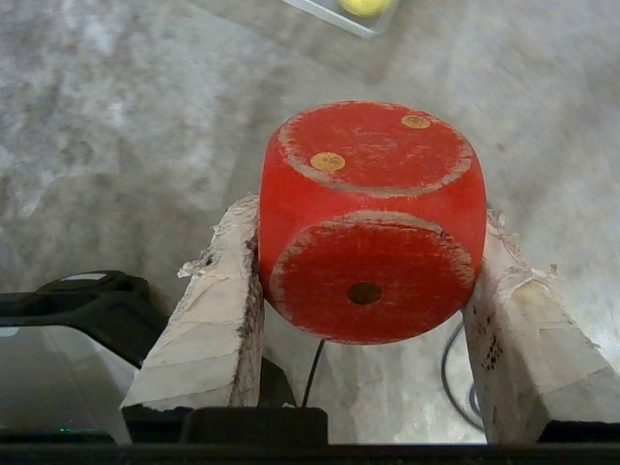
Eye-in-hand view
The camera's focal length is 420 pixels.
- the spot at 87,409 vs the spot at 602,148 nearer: The spot at 87,409
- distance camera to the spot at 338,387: 23.7 inches
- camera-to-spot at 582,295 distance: 21.0 inches
